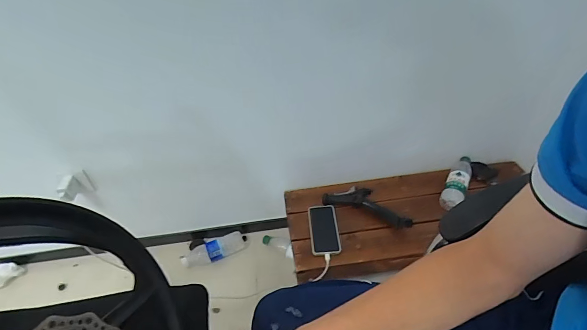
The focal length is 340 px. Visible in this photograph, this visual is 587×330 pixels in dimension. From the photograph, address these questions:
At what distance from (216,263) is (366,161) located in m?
0.605

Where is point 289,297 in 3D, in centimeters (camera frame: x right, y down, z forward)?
(-0.5, 19.2, 48.6)

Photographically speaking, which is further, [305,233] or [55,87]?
[305,233]

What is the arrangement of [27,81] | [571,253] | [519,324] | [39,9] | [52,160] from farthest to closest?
[52,160] → [27,81] → [39,9] → [519,324] → [571,253]

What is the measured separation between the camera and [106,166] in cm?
96.6

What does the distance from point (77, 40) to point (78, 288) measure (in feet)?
2.839

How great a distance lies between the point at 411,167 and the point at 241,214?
595 mm

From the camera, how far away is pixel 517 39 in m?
0.831

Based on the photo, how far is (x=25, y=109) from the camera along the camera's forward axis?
795mm

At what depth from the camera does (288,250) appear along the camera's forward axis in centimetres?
110.8

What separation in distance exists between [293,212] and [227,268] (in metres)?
0.317

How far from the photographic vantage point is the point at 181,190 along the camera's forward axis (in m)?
1.073

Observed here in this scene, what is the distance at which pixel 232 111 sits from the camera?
0.814 m

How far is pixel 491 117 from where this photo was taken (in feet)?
3.278

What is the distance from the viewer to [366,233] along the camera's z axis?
0.971 m

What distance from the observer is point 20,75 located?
0.714m

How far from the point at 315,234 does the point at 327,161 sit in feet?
0.749

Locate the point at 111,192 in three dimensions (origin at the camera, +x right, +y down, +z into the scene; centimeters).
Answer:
(-55.9, 8.5, 103.4)

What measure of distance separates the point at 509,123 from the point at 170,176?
3.422ft

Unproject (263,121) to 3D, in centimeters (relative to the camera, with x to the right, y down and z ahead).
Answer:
(-7.7, -11.2, 86.0)

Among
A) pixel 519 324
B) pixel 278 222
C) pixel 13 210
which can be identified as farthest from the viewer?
pixel 278 222

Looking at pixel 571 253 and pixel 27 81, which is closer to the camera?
pixel 571 253

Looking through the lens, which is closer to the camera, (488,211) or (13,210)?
(13,210)
